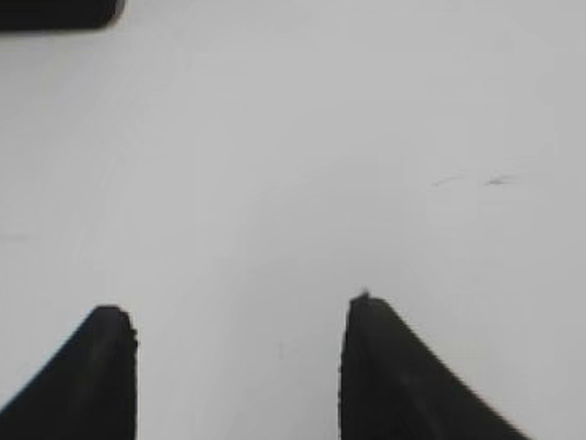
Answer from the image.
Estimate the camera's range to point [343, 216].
around 38 cm
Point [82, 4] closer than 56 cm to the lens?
yes
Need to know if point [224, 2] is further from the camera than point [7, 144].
yes
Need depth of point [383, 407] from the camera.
around 10 cm
